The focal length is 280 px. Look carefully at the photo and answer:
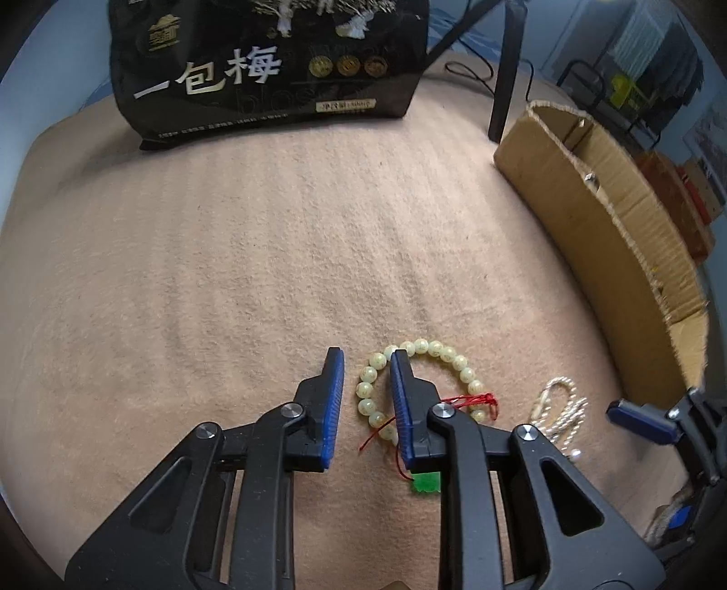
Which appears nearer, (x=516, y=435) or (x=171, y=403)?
(x=516, y=435)

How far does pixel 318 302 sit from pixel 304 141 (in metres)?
0.12

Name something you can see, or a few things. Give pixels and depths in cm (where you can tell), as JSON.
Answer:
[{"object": "tan blanket", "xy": [226, 272], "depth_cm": 13.5}, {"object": "red cord", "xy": [470, 400]}, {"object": "open brown cardboard box", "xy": [604, 218]}, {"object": "pale yellow-green beaded bracelet", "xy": [435, 348]}]

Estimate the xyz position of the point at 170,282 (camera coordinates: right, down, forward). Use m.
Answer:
(-0.106, -0.002, 0.127)

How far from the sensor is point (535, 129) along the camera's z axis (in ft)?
0.48

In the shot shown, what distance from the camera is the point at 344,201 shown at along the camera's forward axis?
16.3 cm

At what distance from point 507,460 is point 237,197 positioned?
184mm

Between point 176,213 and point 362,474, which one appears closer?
point 362,474

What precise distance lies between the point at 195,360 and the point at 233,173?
0.394 feet

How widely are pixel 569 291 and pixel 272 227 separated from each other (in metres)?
0.20

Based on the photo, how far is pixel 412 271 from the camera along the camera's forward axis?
0.495 feet

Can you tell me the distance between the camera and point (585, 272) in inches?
6.12

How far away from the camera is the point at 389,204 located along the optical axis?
6.57 inches

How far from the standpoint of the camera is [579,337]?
15.1cm

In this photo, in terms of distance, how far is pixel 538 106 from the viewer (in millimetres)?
155

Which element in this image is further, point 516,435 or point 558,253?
point 558,253

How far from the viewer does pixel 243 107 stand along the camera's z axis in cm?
16.2

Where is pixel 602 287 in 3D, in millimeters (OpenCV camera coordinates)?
(166, 1, 143)
